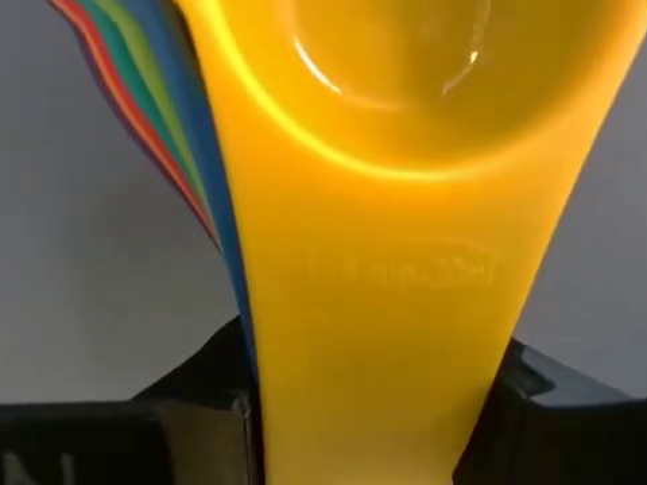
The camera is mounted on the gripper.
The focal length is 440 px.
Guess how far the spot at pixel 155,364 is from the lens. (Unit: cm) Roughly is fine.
About 13 centimeters from the camera.

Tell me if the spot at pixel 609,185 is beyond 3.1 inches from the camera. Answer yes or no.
Yes

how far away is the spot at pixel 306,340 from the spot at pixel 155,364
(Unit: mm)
Just about 85 millimeters.

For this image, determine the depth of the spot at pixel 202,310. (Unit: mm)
Estimated at 126 millimeters.

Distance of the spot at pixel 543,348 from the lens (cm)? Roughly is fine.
The spot at pixel 543,348 sits about 14 centimeters away.

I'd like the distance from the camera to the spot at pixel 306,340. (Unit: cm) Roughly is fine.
Its depth is about 6 centimeters.

